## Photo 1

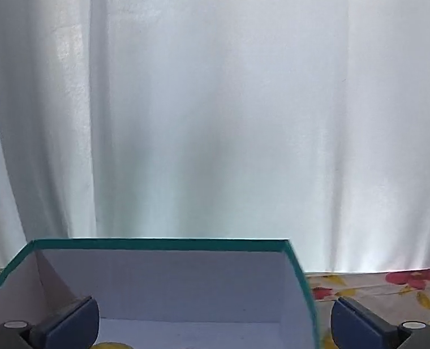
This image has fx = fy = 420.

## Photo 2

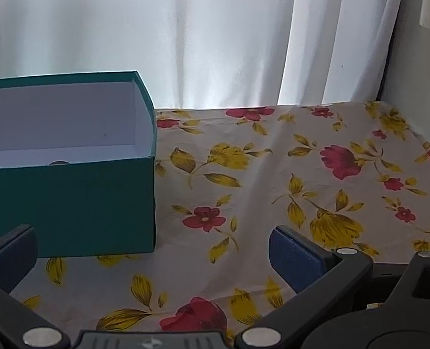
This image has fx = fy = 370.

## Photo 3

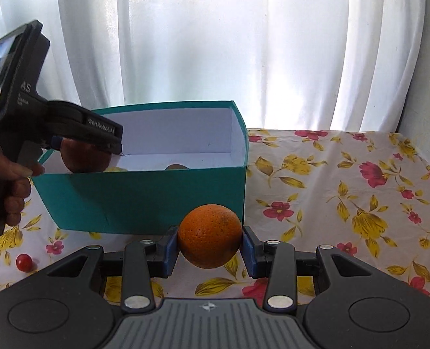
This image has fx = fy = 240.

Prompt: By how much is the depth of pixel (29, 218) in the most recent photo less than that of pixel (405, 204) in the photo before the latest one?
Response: 12.4 cm.

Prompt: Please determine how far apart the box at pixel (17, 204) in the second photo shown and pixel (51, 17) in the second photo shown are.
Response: 31.7 cm.

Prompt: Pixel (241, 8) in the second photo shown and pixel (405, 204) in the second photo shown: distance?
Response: 36.6 cm.

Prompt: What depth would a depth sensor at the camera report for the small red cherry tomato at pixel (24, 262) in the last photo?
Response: 24.3 cm.

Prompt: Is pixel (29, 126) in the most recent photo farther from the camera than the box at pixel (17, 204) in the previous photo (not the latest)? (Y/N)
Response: N.

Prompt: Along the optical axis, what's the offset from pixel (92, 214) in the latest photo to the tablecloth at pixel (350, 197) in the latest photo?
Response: 7.1 cm.

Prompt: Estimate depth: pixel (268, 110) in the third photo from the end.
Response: 48.4 cm.

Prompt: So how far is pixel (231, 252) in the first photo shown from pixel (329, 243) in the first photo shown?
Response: 17.8 cm.

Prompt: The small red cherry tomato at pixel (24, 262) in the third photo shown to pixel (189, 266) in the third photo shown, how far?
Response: 23.5 cm.

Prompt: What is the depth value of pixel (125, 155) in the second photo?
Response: 48.4 cm.

